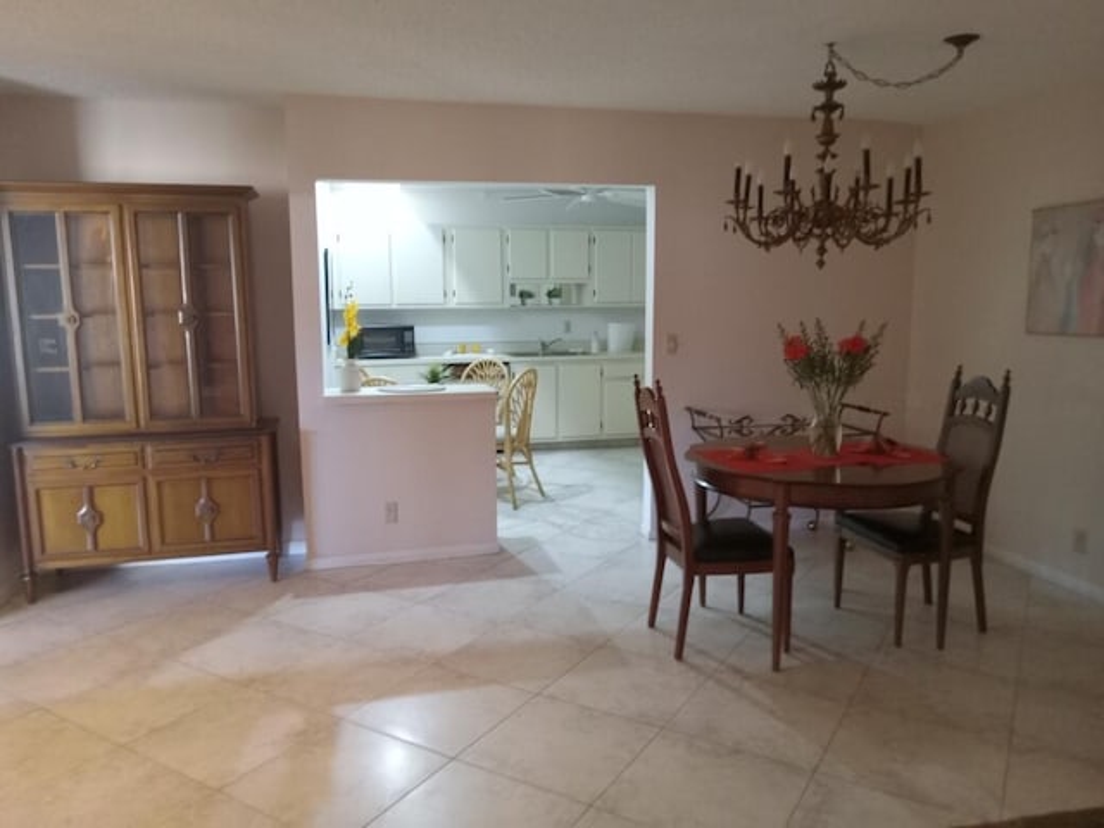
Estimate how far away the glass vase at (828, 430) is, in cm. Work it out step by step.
Edges: (826, 400), (826, 454)
Real span ≈ 22.1 cm
Span in the image = 454 - 400 = 54 px
Focal length ≈ 760 px
Distance from the camera = focal length × real span / span in the image = 760 × 22.1 / 54 = 311.0 cm
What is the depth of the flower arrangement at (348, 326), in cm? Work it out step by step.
Edges: (353, 288), (344, 356)
Real span ≈ 36.7 cm
Span in the image = √((353 - 344)² + (356 - 288)²) = 69 px
Distance from the camera = focal length × real span / span in the image = 760 × 36.7 / 69 = 404.2 cm
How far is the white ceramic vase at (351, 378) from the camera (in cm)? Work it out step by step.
Edges: (350, 358), (350, 392)
Real span ≈ 18.2 cm
Span in the image = 392 - 358 = 34 px
Distance from the camera = focal length × real span / span in the image = 760 × 18.2 / 34 = 406.8 cm
